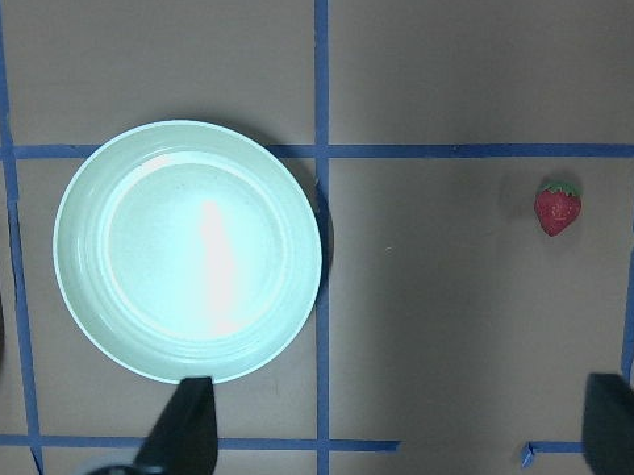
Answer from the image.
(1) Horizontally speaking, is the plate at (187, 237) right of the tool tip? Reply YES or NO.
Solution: NO.
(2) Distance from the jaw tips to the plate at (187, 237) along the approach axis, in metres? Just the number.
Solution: 0.308
